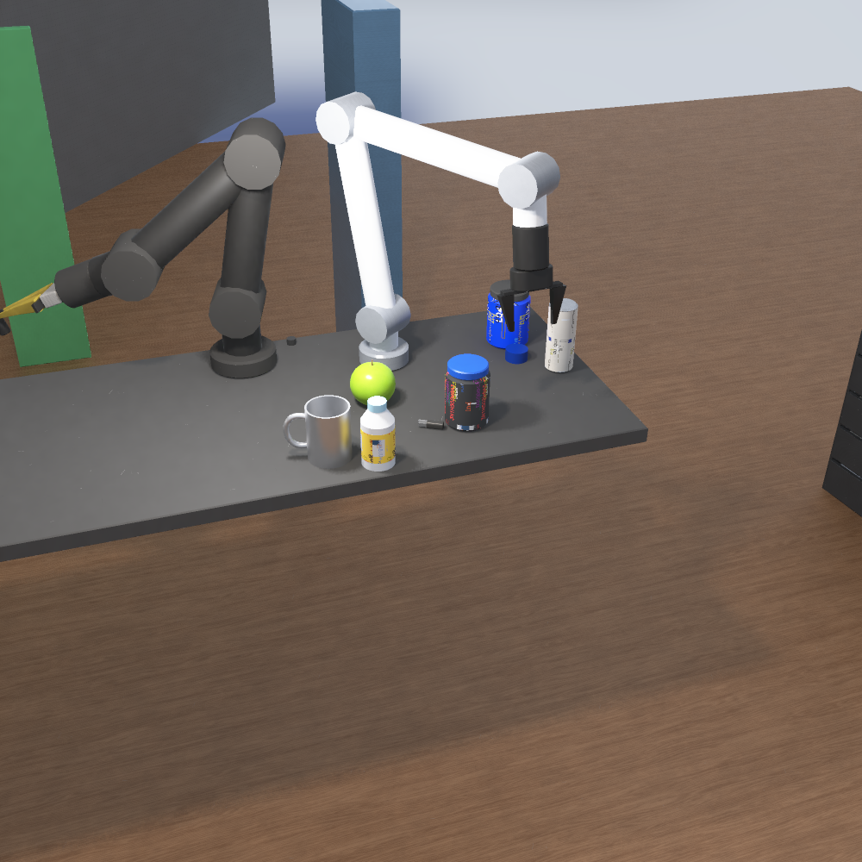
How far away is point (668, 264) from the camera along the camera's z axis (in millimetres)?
4544

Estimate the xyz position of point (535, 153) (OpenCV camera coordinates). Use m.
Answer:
(0.168, -0.444, 1.671)

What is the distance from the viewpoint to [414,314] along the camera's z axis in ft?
13.457

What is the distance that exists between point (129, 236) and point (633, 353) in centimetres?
238.5

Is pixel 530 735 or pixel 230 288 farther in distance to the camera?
pixel 530 735

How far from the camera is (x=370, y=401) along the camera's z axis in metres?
1.638

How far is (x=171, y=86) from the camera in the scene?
5.653m

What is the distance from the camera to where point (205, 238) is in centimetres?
476.0

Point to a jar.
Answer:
[496,320]

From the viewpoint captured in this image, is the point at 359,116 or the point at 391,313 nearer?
the point at 359,116

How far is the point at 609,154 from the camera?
5865 millimetres

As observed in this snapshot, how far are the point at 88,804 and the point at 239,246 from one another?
118.9 cm

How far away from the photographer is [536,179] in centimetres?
162.0

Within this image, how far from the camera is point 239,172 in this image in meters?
1.734

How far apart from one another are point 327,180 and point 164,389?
3766 millimetres

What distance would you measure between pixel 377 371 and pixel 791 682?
4.337 feet

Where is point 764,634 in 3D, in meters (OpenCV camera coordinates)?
(0.823, 0.502, 2.577)

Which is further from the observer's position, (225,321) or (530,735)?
(530,735)
